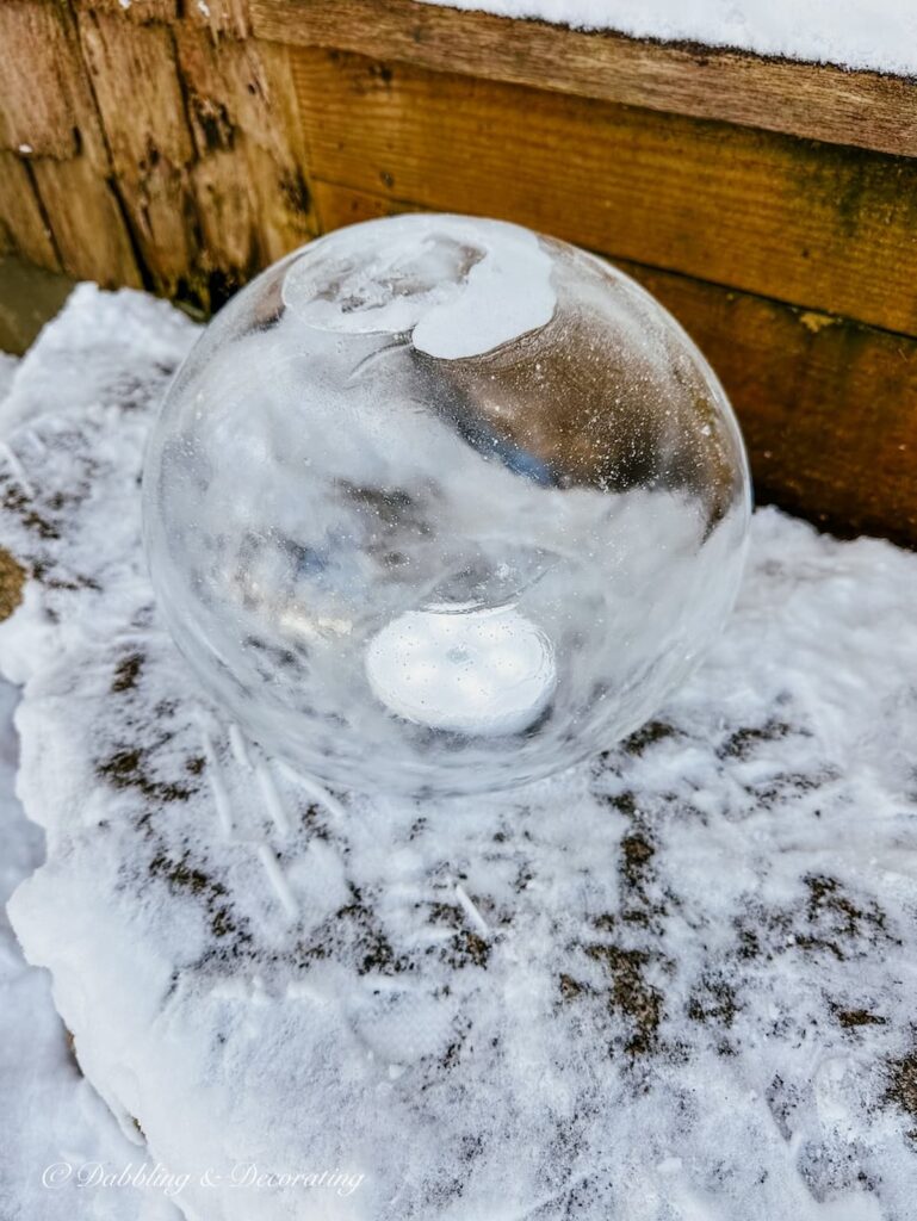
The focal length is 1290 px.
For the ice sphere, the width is 0.220 m.
